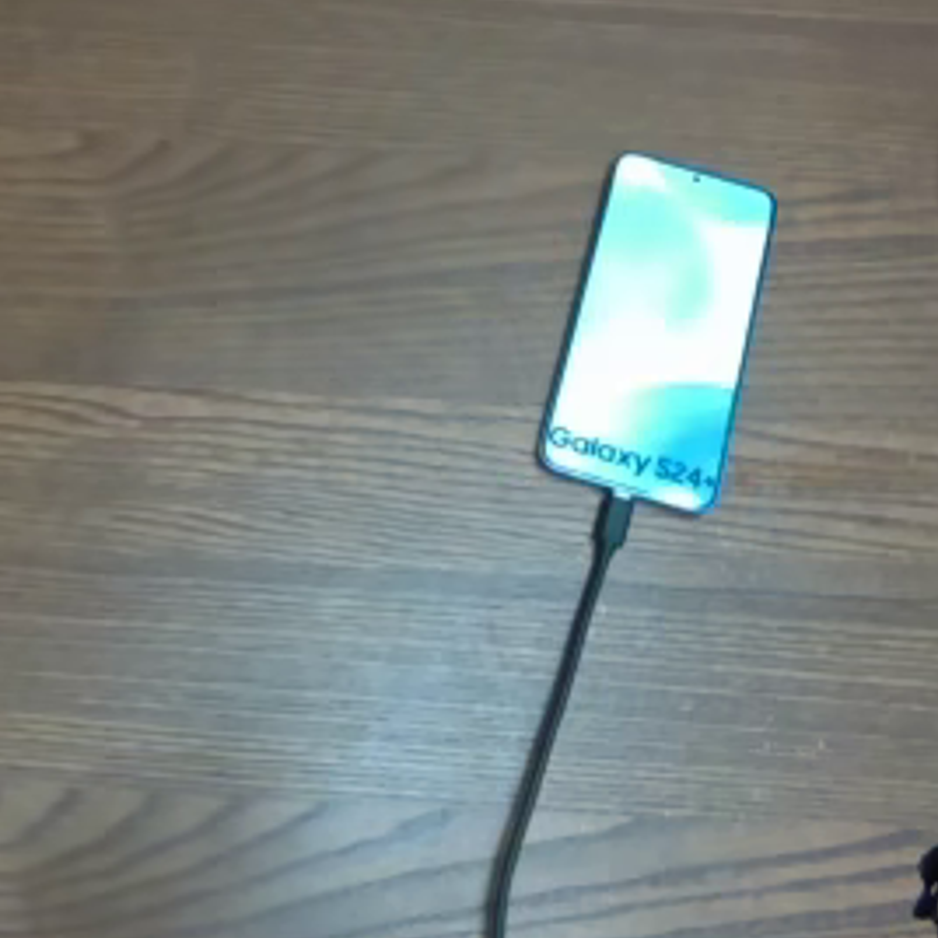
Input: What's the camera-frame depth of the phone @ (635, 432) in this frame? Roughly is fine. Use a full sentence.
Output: The estimated depth of the phone @ (635, 432) from the camera is 47cm.
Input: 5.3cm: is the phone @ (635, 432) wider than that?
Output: Yes.
